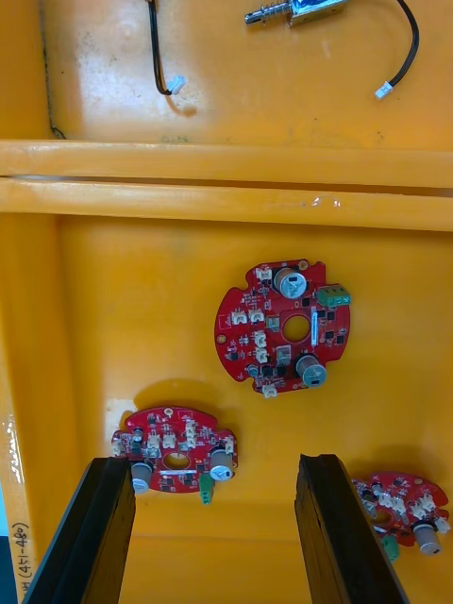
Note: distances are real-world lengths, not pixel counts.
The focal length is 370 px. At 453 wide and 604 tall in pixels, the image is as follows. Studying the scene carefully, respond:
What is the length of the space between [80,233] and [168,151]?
0.341 feet

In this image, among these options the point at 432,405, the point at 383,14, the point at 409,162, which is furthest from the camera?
the point at 432,405

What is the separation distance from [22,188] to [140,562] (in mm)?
295

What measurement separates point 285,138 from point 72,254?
0.152 metres

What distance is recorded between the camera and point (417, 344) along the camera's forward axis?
0.834 feet

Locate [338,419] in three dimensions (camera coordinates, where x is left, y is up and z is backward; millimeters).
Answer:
(-89, -94, -273)

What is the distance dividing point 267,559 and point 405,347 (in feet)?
0.675

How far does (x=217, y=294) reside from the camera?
24.6cm

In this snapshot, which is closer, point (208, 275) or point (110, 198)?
point (110, 198)

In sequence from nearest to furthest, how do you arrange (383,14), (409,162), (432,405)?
(409,162) < (383,14) < (432,405)

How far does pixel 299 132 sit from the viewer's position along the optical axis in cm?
21.7

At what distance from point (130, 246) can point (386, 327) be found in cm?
17.9

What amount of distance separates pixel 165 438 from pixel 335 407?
0.412 ft

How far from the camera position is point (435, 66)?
0.205 m

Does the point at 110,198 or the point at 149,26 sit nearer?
the point at 110,198

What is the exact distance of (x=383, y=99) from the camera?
0.692 ft

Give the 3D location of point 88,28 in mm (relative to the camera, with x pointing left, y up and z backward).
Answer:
(72, 147, -204)

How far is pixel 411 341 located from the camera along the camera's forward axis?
0.832 ft

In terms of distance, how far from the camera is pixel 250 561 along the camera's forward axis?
0.298 meters

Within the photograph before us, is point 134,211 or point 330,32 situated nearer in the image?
point 134,211

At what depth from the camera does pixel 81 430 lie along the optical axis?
0.928 feet

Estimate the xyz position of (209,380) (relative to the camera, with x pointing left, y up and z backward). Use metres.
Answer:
(0.006, -0.063, -0.266)

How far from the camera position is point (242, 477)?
291mm
